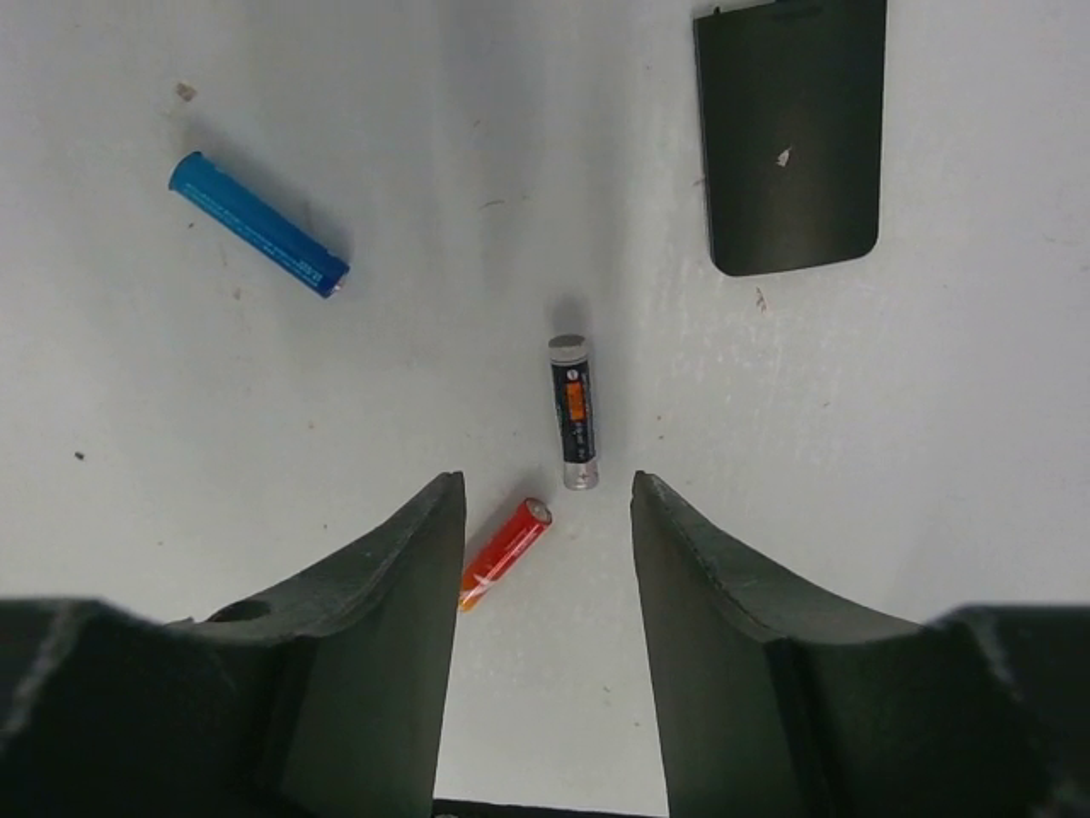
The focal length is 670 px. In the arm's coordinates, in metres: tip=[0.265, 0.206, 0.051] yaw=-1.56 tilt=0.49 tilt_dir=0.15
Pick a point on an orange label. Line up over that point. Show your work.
Orange label: at (576, 408)
Spot straight below the gripper: (556, 433)
Gap right in the picture ≈ 0.006 m
Gap up in the picture ≈ 0.008 m
Picture right, in the arm's axes = (cos(yaw), sin(yaw)) = (cos(-1.56), sin(-1.56)) = (0.011, -1.000)
Picture up, in the arm's axes = (-sin(yaw), cos(yaw)) = (1.000, 0.011)
Move = gap right * picture right + gap up * picture up = 0.006 * (0.011, -1.000) + 0.008 * (1.000, 0.011) = (0.008, -0.006) m
New position = tip + move = (0.265, 0.206) + (0.008, -0.006) = (0.273, 0.200) m
Length of the move = sqrt(0.008^2 + (-0.006)^2) = 0.010 m
Lined up to begin with (within 0.02 m)? 0.010 < 0.02, so yes
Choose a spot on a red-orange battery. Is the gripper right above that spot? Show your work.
Red-orange battery: at (532, 520)
Spot straight below the gripper: (556, 433)
Gap right in the picture ≈ -0.006 m
Gap up in the picture ≈ -0.027 m
Picture right, in the arm's axes = (cos(yaw), sin(yaw)) = (cos(-1.56), sin(-1.56)) = (0.011, -1.000)
Picture up, in the arm's axes = (-sin(yaw), cos(yaw)) = (1.000, 0.011)
Move = gap right * picture right + gap up * picture up = -0.006 * (0.011, -1.000) + (-0.027) * (1.000, 0.011) = (-0.027, 0.006) m
New position = tip + move = (0.265, 0.206) + (-0.027, 0.006) = (0.238, 0.212) m
Length of the move = sqrt((-0.027)^2 + 0.006^2) = 0.028 m
Lined up (within 0.02 m)? 0.028 >= 0.02, so no
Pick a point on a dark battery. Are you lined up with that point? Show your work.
Dark battery: at (569, 350)
Spot straight below the gripper: (556, 433)
Gap right in the picture ≈ 0.004 m
Gap up in the picture ≈ 0.024 m
Picture right, in the arm's axes = (cos(yaw), sin(yaw)) = (cos(-1.56), sin(-1.56)) = (0.011, -1.000)
Picture up, in the arm's axes = (-sin(yaw), cos(yaw)) = (1.000, 0.011)
Move = gap right * picture right + gap up * picture up = 0.004 * (0.011, -1.000) + 0.024 * (1.000, 0.011) = (0.024, -0.004) m
New position = tip + move = (0.265, 0.206) + (0.024, -0.004) = (0.289, 0.202) m
Length of the move = sqrt(0.024^2 + (-0.004)^2) = 0.024 m
Lined up (within 0.02 m)? 0.024 >= 0.02, so no
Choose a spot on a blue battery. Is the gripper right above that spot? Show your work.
Blue battery: at (198, 179)
Spot straight below the gripper: (556, 433)
Gap right in the picture ≈ -0.080 m
Gap up in the picture ≈ 0.065 m
Picture right, in the arm's axes = (cos(yaw), sin(yaw)) = (cos(-1.56), sin(-1.56)) = (0.011, -1.000)
Picture up, in the arm's axes = (-sin(yaw), cos(yaw)) = (1.000, 0.011)
Move = gap right * picture right + gap up * picture up = -0.080 * (0.011, -1.000) + 0.065 * (1.000, 0.011) = (0.064, 0.081) m
New position = tip + move = (0.265, 0.206) + (0.064, 0.081) = (0.329, 0.287) m
Length of the move = sqrt(0.064^2 + 0.081^2) = 0.103 m
Lined up (within 0.02 m)? 0.103 >= 0.02, so no
